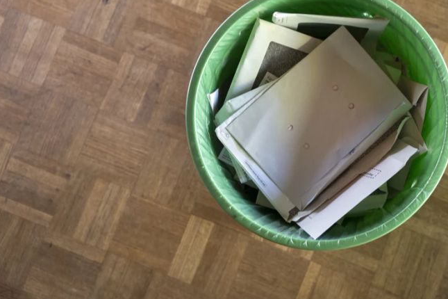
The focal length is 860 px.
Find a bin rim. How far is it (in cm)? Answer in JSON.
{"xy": [405, 208], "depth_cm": 88.6}
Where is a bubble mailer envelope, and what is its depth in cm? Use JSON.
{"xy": [312, 122], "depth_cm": 96.5}
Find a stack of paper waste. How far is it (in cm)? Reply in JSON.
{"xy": [321, 119], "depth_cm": 96.5}
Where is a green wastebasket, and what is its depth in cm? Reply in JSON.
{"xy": [392, 39], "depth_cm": 98.3}
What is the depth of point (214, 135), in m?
0.966
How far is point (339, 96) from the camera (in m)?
0.963
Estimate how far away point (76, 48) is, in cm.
111.0
